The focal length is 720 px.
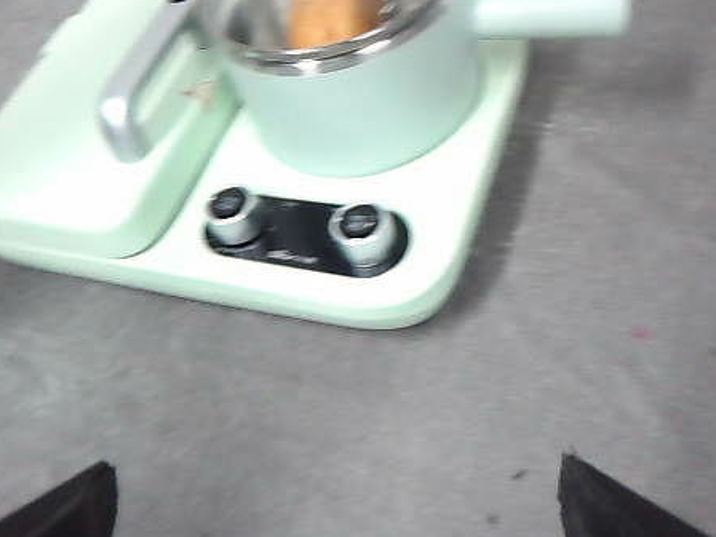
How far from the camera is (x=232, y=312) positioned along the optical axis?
1.561 ft

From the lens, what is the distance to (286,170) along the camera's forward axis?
0.465 meters

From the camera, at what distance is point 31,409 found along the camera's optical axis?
465 mm

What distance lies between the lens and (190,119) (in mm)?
472

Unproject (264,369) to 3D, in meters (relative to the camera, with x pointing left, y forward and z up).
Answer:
(0.058, 0.442, -0.063)

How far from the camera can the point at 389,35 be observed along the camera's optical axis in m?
0.380

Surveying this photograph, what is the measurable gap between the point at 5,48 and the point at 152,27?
1.264 feet

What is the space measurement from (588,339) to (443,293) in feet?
0.280

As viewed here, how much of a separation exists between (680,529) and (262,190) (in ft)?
1.272

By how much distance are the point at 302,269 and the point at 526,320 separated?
5.24 inches

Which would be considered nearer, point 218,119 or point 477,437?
point 477,437

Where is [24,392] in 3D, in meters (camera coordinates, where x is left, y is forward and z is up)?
(0.223, 0.474, -0.083)

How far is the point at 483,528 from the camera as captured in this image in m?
0.354

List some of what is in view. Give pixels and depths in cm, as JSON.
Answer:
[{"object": "table", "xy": [644, 411], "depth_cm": 37.2}]

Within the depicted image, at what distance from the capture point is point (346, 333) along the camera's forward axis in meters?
0.445

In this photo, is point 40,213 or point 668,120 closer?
point 40,213

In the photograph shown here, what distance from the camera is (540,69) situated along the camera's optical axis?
54.7 cm

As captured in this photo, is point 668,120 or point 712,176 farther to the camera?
point 668,120
